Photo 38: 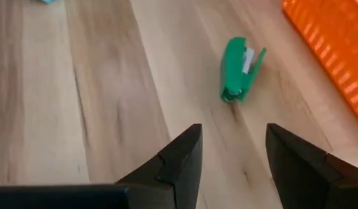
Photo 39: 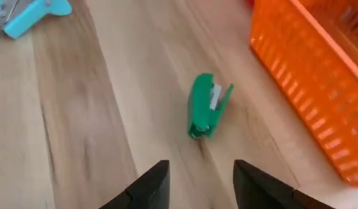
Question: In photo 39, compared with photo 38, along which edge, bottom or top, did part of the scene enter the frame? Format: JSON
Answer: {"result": "top"}

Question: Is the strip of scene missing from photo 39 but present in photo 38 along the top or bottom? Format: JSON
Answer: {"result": "bottom"}

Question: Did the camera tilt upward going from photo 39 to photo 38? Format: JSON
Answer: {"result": "no"}

